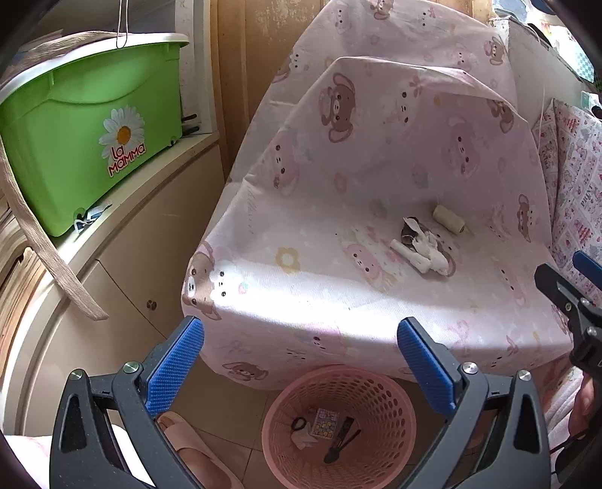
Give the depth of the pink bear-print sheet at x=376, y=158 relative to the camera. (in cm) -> Looks like 27.7 centimeters.
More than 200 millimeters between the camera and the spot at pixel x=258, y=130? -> yes
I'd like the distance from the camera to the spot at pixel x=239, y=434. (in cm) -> It's 41.0 centimeters away.
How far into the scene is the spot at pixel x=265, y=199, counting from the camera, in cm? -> 26.9 centimeters from the camera.
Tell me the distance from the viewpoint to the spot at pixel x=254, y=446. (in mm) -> Roughly 391 millimeters from the viewpoint.
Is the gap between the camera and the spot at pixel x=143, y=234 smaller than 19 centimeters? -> no
